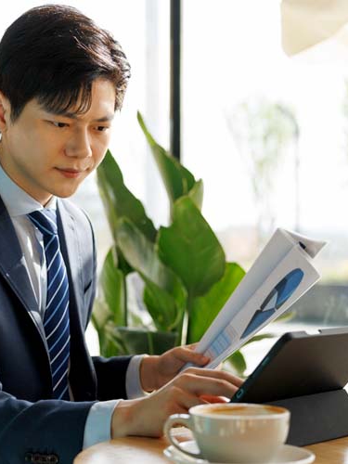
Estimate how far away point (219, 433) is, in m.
0.890
